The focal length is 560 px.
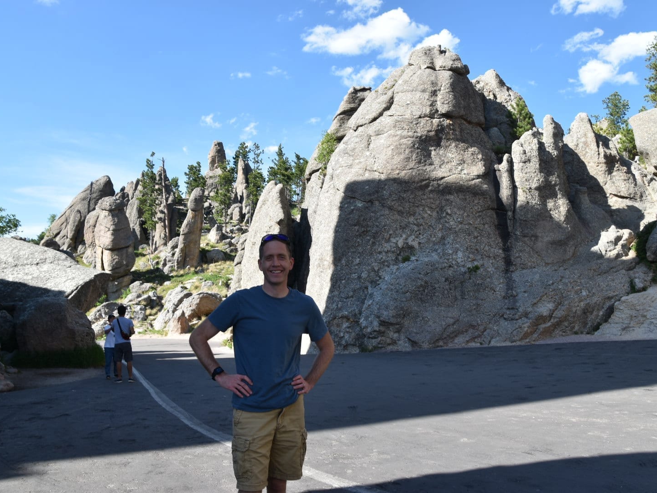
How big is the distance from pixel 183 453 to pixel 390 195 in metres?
16.3

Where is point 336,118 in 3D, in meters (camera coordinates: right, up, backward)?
(0.41, 6.63, -28.92)

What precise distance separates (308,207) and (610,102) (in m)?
58.3

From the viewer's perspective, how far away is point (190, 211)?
49.6 m

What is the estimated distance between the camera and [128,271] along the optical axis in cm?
4868

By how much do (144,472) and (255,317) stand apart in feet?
8.41

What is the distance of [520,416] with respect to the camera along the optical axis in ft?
22.5

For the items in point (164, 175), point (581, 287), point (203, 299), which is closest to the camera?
point (581, 287)

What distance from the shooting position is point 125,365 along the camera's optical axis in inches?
649

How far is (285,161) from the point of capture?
232ft

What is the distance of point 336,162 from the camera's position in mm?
22825

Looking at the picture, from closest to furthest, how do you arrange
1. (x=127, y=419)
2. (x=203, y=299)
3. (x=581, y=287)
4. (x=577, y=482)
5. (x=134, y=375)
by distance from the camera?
(x=577, y=482) → (x=127, y=419) → (x=134, y=375) → (x=581, y=287) → (x=203, y=299)

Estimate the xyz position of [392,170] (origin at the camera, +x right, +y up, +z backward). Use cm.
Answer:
(240, 286, -2108)

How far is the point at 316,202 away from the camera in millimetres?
27464

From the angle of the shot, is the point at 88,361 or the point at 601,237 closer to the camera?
the point at 88,361

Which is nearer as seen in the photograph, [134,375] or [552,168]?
[134,375]

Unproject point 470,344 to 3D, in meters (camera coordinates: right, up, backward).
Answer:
(4.52, -3.12, -17.80)

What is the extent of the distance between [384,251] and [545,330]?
19.9 ft

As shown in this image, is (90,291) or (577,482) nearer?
(577,482)

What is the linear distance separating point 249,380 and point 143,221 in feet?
220

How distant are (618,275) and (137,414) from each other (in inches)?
642

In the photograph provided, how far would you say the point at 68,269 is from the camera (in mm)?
21090

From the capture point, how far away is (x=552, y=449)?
5241mm
